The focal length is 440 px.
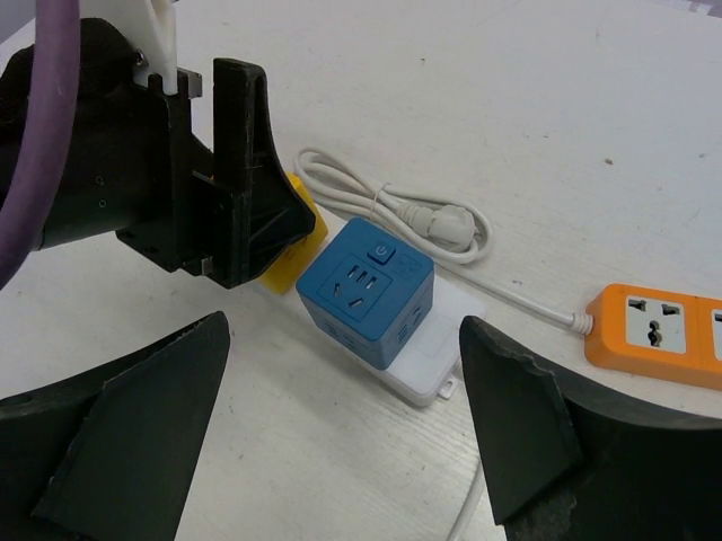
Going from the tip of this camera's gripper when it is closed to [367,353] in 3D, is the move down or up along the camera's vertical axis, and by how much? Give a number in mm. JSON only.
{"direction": "down", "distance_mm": 28}

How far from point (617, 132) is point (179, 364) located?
1.338 ft

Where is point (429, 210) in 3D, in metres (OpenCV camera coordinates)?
(0.049, -0.048, 0.318)

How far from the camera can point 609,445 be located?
6.0 centimetres

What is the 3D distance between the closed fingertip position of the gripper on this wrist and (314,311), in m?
0.115

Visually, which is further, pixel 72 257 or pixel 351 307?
pixel 72 257

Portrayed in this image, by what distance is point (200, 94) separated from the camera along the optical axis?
0.176 metres

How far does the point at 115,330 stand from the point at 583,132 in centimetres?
42.8

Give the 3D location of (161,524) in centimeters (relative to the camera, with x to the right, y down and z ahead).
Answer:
(-4.6, 5.7, 10.1)

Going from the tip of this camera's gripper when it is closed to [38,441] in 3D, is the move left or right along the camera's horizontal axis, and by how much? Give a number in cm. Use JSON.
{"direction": "left", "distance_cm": 4.0}

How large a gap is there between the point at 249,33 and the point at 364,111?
0.194m

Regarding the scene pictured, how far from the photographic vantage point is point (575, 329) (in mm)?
296

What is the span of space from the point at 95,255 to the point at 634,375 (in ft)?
1.426

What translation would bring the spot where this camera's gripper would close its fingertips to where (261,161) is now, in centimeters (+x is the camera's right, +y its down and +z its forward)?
(-4.1, -7.1, 5.7)

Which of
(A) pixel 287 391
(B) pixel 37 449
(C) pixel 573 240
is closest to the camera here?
(B) pixel 37 449

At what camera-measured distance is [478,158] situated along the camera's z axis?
0.384 m

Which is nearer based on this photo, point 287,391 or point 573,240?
point 287,391

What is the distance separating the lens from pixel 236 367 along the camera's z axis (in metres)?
0.325

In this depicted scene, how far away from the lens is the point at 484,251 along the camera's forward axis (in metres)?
0.325

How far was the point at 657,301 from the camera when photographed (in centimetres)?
27.9

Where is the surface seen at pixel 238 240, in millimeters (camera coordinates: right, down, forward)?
(-56, -17, 200)

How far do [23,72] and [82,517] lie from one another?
0.151 metres

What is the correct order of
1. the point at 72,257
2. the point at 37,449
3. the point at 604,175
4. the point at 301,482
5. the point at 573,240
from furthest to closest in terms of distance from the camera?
1. the point at 72,257
2. the point at 604,175
3. the point at 573,240
4. the point at 301,482
5. the point at 37,449

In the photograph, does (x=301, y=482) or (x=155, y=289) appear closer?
(x=301, y=482)

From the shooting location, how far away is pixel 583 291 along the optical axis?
1.048 feet

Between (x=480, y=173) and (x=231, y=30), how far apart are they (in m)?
0.346

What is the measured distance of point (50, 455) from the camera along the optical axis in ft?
0.212
